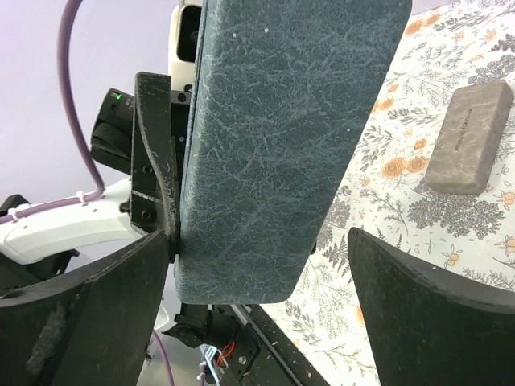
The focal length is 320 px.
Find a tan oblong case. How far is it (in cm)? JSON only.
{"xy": [471, 137], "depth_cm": 40.9}
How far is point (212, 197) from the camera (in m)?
0.131
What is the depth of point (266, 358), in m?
0.538
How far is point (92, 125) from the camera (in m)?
0.716
